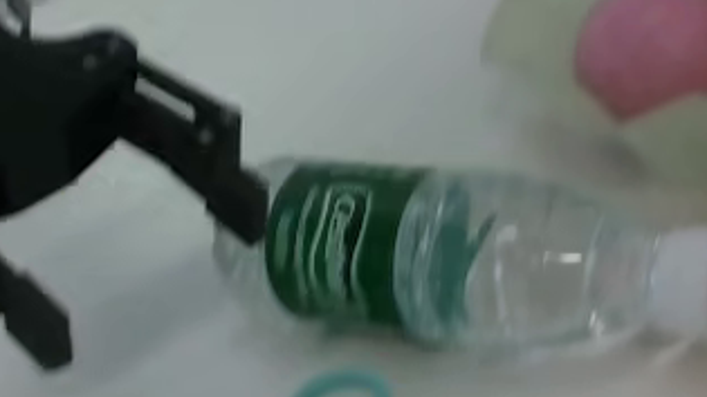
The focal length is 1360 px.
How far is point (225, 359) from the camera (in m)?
0.503
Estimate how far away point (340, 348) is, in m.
0.486
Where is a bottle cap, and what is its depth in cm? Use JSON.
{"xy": [696, 277], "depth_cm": 39.2}
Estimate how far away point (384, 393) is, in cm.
45.6
